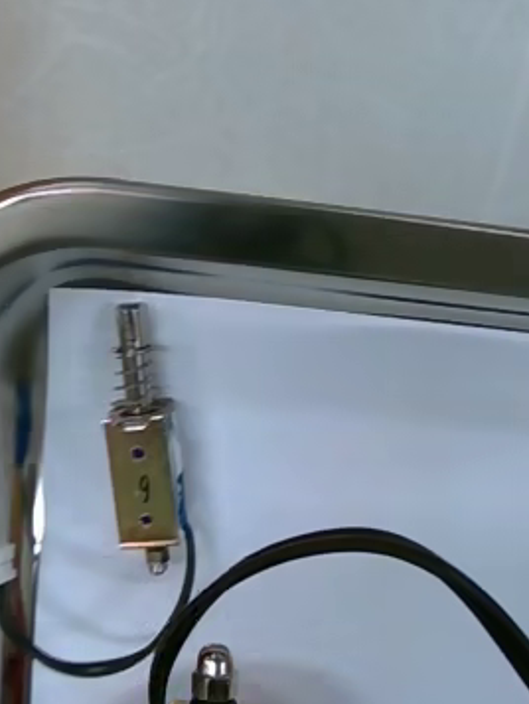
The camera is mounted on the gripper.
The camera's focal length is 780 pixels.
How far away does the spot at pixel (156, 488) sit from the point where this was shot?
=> Roughly 16.1 cm.
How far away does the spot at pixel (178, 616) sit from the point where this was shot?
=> Roughly 18.2 cm.
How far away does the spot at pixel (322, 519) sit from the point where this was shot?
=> Roughly 18.4 cm.
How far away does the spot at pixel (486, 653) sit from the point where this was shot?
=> Roughly 20.0 cm.
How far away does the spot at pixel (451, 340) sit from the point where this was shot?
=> Roughly 17.8 cm.
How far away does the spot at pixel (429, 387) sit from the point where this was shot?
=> Roughly 18.0 cm.
